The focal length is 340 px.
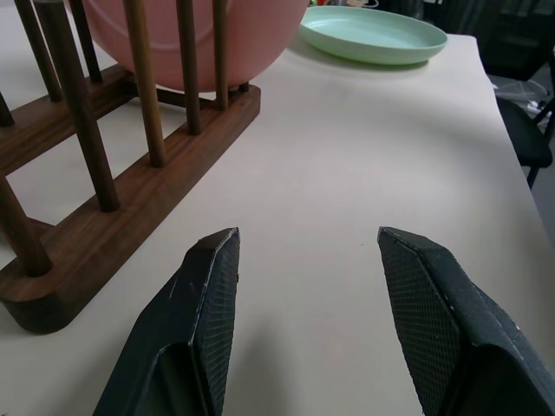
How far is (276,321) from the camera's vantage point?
133mm

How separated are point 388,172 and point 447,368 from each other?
0.571 feet

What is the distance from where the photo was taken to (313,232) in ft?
0.573

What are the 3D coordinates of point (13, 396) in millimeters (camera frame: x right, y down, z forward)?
(-83, 59, 105)

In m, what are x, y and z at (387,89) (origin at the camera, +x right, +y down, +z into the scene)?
(0.109, -0.119, 0.336)

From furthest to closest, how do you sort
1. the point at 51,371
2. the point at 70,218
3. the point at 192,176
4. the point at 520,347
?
the point at 192,176
the point at 70,218
the point at 51,371
the point at 520,347

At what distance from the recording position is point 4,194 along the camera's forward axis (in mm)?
100

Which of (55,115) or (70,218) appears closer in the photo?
(70,218)

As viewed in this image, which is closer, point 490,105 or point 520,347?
point 520,347

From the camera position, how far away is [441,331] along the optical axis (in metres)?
0.065

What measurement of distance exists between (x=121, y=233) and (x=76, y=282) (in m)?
0.026

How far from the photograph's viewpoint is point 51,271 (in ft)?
0.399

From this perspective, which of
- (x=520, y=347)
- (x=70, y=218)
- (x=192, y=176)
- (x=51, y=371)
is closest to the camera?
(x=520, y=347)

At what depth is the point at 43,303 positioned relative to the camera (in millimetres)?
116

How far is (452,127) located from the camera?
0.284 m

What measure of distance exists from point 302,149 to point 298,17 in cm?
8.4

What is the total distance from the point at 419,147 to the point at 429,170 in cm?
3.0

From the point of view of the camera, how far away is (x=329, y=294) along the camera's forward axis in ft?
0.478

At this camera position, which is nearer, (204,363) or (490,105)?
(204,363)

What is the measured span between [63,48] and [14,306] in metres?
0.087

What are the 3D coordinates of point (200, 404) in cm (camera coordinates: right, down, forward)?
(-1.5, 3.8, 6.5)

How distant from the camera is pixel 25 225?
11.0cm

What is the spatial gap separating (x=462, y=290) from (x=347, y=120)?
0.746 ft
